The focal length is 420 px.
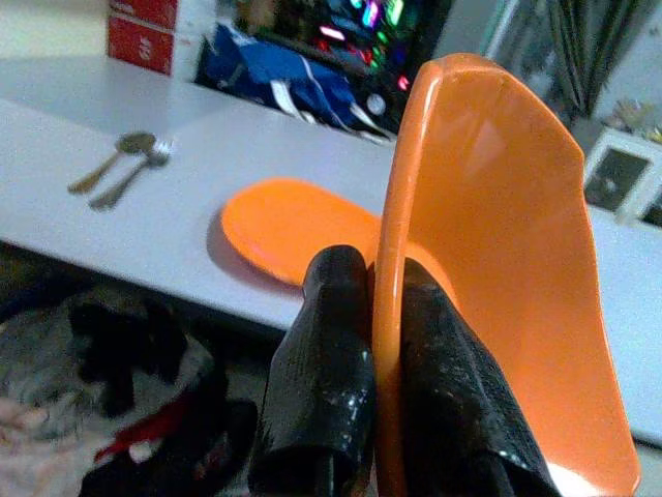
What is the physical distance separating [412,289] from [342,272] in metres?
0.01

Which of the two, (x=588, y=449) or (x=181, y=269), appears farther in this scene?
(x=181, y=269)

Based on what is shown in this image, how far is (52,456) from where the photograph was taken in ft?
1.90

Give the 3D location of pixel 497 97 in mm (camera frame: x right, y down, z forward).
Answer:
(49, -43, 123)

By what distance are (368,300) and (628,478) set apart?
0.479ft

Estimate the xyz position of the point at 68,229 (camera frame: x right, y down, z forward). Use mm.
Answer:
(-201, -11, 320)

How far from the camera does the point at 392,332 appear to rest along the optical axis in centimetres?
6.4

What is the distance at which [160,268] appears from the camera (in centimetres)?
31.3

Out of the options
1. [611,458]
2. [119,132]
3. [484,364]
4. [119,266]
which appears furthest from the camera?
[119,132]

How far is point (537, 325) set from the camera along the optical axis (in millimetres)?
176

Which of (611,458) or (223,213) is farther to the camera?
(223,213)

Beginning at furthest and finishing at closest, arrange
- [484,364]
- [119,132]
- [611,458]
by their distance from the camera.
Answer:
1. [119,132]
2. [611,458]
3. [484,364]

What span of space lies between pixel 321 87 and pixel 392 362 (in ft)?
3.13

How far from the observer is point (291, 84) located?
0.93 meters

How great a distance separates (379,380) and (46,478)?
2.310 feet

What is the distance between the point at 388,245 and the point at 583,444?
0.15 metres

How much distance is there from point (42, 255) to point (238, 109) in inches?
22.39

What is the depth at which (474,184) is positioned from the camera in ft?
0.49

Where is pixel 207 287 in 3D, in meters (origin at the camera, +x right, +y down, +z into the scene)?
(-0.092, 0.033, 0.312)

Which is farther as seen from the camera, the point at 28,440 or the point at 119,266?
the point at 28,440

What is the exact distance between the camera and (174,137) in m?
0.54

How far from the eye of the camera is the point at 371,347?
0.209 feet

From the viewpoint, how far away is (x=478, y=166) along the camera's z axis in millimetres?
144
